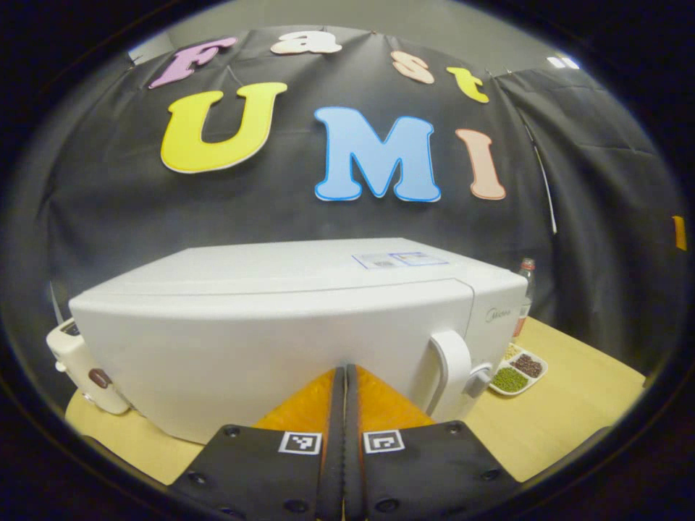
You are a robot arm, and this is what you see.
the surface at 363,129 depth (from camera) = 0.55m.
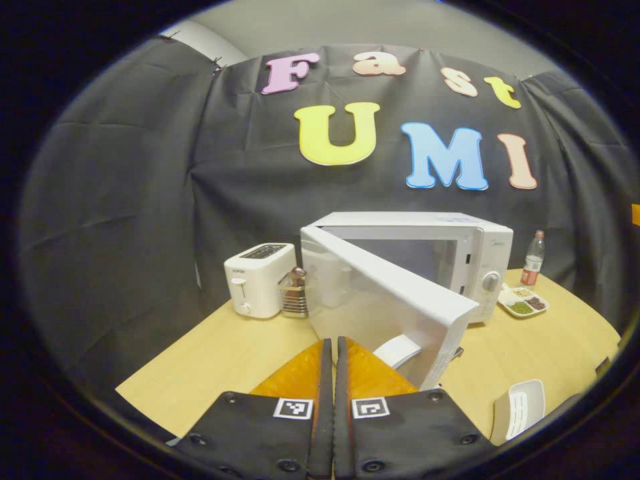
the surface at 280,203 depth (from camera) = 0.84m.
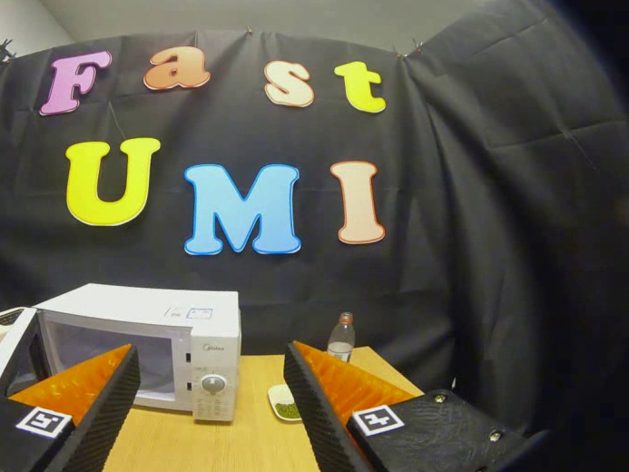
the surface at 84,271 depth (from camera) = 0.65m.
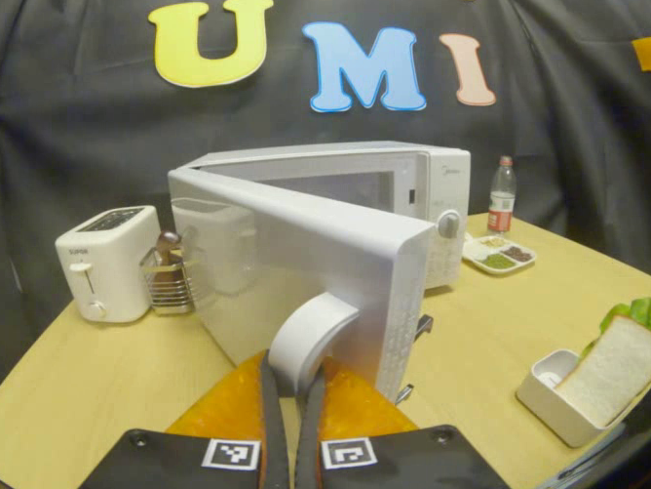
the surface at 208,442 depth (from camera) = 0.07m.
